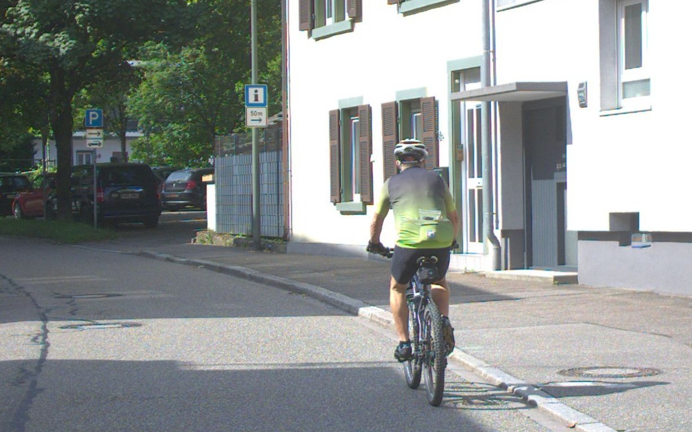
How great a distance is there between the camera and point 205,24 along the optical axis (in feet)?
150

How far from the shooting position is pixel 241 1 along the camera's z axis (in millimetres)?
54999

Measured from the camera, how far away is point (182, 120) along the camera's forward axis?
67062 mm

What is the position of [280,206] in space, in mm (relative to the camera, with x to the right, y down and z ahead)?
(-1263, -173, 37329)

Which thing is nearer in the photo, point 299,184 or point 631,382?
point 631,382

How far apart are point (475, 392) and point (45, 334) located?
6.43 m

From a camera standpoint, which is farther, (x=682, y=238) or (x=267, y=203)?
(x=267, y=203)

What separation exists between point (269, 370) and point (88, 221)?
33214 mm

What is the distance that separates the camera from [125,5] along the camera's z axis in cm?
4402

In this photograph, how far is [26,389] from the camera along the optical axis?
1398 cm

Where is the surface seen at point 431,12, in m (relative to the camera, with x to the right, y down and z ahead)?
(1.27, -2.99, 28.42)

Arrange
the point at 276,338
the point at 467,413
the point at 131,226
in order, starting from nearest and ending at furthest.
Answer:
1. the point at 467,413
2. the point at 276,338
3. the point at 131,226

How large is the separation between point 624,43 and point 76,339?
779cm

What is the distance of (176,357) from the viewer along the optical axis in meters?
16.3

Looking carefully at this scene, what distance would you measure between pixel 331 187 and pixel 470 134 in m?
6.65

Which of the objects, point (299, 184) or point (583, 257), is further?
point (299, 184)

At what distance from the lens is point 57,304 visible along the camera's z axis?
23.4m

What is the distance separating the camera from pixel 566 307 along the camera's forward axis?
19.9 m

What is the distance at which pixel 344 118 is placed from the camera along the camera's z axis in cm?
3272

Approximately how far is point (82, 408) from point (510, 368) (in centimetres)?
376

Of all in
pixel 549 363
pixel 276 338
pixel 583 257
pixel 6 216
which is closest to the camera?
pixel 549 363

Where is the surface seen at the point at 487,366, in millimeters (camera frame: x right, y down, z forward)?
(1108, 1176, 15113)

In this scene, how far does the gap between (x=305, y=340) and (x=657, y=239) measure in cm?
554
